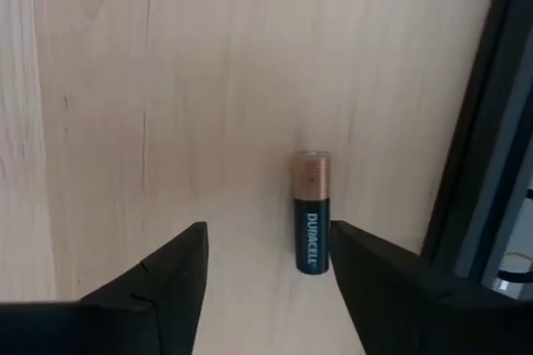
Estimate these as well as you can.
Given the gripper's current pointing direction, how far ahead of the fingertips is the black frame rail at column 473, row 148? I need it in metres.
0.024 m
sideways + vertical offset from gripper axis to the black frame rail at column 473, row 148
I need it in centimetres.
right: 8.0 cm, then up: 2.4 cm
